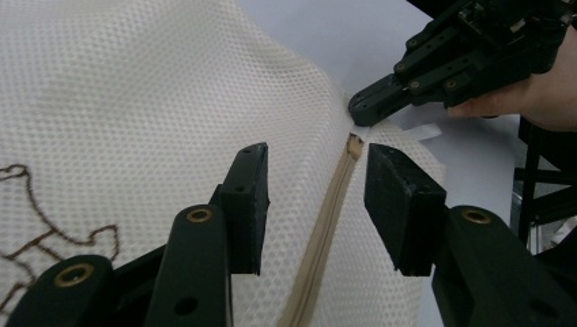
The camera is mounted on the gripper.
Point x=455, y=22 vs point x=463, y=290, which is nearer the lens?
point x=463, y=290
Quick one: depth of point x=500, y=230 in cm? A rough figure will do.
7 cm
How far is point x=131, y=270 from me, looking through this camera in cm? A rough figure will do.
7 cm
Tell me how far into the scene point x=93, y=250 sits, measured from the camera. Measure in cm. A rough figure will do.
14 cm
